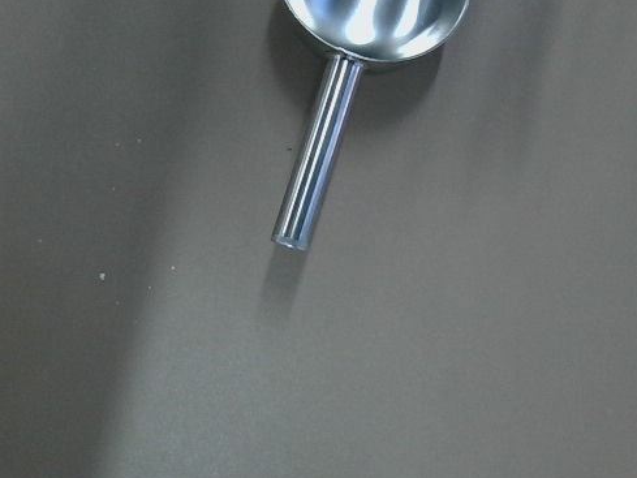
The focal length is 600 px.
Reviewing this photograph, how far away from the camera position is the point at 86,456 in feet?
1.100

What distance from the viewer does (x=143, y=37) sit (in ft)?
1.049

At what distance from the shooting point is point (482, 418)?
352 mm

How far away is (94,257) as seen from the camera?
12.88 inches

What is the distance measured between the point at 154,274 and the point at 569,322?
9.44 inches

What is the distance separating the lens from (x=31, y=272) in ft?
1.067

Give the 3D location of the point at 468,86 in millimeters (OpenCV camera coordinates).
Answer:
(85, -86, 336)

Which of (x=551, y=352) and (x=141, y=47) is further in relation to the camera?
(x=551, y=352)

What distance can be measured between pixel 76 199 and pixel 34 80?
0.066 m

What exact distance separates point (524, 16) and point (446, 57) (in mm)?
51

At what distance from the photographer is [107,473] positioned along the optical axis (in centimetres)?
33.7

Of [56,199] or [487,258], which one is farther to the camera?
[487,258]

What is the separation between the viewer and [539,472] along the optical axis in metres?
0.358

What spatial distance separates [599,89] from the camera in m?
0.342

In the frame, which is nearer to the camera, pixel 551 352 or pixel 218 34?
pixel 218 34

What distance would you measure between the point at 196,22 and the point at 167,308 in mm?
155

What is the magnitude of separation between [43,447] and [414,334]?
21.2 centimetres

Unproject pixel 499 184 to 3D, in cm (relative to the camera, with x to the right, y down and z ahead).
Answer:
(10.4, -3.1, 34.2)

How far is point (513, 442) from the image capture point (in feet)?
1.165

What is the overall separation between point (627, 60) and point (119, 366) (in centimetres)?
33.6

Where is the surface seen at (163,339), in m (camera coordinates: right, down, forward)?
(-0.085, 0.055, 0.334)
